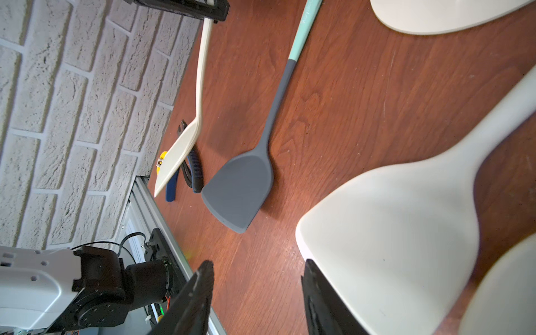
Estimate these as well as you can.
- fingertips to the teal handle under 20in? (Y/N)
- Y
